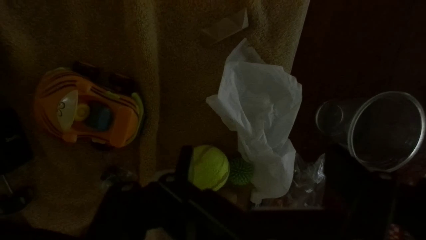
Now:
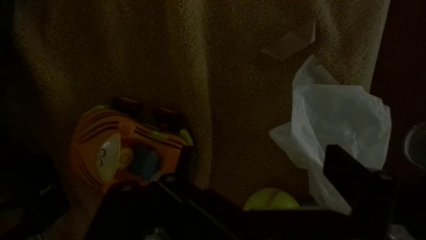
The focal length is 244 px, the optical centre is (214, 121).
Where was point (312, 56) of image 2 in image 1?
[245, 39]
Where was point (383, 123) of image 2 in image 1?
[294, 96]
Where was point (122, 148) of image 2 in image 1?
[79, 103]
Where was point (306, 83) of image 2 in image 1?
[237, 60]
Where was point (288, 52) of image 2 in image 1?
[224, 34]
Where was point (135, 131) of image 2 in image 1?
[91, 90]
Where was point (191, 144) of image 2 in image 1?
[141, 105]
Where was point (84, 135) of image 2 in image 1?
[46, 91]
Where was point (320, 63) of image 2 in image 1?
[251, 45]
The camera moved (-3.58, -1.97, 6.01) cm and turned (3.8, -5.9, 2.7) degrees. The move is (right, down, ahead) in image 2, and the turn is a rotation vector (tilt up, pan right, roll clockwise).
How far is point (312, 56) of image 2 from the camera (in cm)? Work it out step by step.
In image 1: (245, 39)
Lens distortion: small
Corrected for the turn = (245, 39) rotated by (-3.8, 5.9, -2.7) degrees = (267, 53)
Shift in x = 267 - 312 = -45 px
Pixels from centre = 267 - 214 = 53 px
Depth = (focal length * move right - pixels from centre * move ahead) / shift = (244 * (-3.58) - 53 * 6.01) / (-45) = (-873.52 - 318.53) / (-45) = -1192.05 / (-45) = 26.5 cm
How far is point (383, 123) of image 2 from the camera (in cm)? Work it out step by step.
In image 1: (294, 96)
Lens distortion: small
Corrected for the turn = (294, 96) rotated by (-3.8, 5.9, -2.7) degrees = (321, 107)
Shift in x = 321 - 383 = -62 px
Pixels from centre = 321 - 214 = 107 px
Depth = (focal length * move right - pixels from centre * move ahead) / shift = (244 * (-3.58) - 107 * 6.01) / (-62) = (-873.52 - 643.07) / (-62) = -1516.59 / (-62) = 24.5 cm
